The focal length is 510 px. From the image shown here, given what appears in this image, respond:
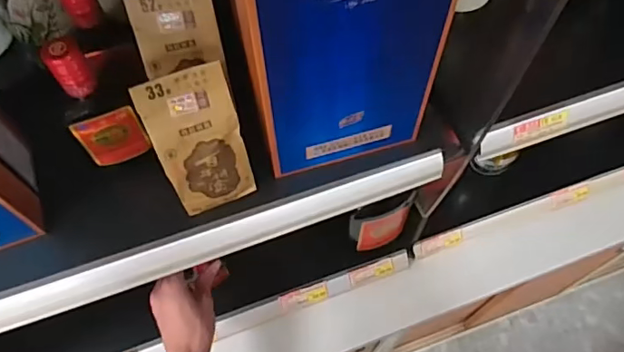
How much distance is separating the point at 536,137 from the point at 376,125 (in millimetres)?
181

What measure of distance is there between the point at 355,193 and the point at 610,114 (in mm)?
295

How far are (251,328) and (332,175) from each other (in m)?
0.318

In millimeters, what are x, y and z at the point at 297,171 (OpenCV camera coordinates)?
(-15, -5, 498)

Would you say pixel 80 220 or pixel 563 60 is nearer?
pixel 80 220

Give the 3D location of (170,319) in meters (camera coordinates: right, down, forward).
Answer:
(-0.158, 0.161, 0.575)

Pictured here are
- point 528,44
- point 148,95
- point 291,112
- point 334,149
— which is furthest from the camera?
point 528,44

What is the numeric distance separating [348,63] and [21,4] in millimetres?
315

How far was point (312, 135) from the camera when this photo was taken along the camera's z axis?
0.463 metres

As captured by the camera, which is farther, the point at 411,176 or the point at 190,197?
the point at 411,176

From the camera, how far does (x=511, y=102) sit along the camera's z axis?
73.1 centimetres

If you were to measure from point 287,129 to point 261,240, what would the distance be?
0.441 ft

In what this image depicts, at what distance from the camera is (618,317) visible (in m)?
1.467

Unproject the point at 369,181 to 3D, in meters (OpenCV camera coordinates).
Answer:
(0.058, 0.006, 0.516)

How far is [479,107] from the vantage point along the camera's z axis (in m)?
0.730

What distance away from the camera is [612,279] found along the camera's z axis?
1529mm

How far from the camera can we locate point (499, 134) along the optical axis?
52.3 centimetres

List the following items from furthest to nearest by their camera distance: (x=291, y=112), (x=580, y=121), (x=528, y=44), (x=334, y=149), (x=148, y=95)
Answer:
(x=528, y=44) > (x=580, y=121) > (x=334, y=149) > (x=291, y=112) > (x=148, y=95)

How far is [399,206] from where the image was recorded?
2.209 ft

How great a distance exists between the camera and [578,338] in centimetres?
143.6

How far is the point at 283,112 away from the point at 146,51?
126mm

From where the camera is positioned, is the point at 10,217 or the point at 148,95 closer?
the point at 148,95

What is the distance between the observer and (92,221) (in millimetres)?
514
